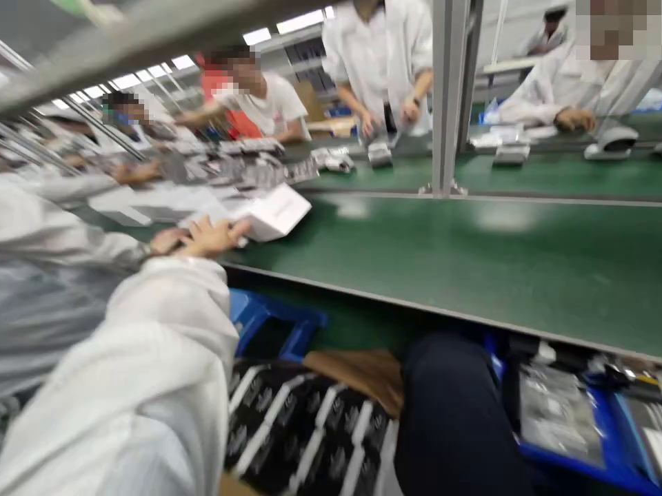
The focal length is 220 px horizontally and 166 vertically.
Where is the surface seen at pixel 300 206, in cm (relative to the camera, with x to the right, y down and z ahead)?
(-6.4, -12.3, 50.5)

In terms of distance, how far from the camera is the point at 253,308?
30.30 inches

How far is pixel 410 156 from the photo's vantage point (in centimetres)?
101.0

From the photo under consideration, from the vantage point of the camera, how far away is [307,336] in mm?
929

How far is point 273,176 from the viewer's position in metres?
0.691

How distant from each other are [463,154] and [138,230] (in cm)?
117.2

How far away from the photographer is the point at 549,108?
608 millimetres

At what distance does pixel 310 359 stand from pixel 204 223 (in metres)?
0.593

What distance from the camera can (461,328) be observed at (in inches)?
12.60

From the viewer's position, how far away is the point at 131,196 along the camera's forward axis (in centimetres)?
87.5

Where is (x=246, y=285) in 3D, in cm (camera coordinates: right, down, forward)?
(-26.2, 15.9, 78.4)

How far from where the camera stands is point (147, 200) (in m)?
0.787

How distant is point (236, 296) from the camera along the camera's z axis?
0.762 meters

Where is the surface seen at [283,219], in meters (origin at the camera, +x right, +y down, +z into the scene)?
(-0.091, -0.078, 0.469)

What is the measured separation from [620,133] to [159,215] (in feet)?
4.274
